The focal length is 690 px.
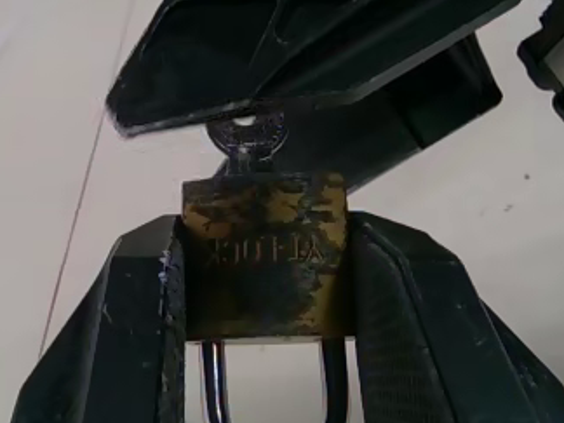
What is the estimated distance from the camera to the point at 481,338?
0.070 m

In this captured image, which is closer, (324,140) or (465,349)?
(465,349)

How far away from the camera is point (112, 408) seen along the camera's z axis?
0.061 m

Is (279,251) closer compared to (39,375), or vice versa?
(39,375)

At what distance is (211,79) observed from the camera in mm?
89

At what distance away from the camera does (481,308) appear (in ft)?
0.239

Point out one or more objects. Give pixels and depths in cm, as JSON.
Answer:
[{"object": "brass padlock", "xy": [265, 256], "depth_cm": 9.4}]

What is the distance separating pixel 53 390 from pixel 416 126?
0.075 meters

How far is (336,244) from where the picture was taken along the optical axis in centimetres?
9.5

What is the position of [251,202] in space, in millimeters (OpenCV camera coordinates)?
(-4, -1, 94)

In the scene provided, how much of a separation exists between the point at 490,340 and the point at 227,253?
38 millimetres

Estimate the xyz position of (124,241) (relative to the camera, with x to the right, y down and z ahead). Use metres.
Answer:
(-0.020, 0.004, 0.083)

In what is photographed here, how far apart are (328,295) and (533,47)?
0.061m

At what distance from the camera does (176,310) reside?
0.258 feet

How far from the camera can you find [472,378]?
0.066 metres

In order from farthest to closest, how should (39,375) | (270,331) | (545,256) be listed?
(545,256), (270,331), (39,375)

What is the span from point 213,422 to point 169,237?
0.034 meters

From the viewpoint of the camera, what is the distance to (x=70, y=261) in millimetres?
312
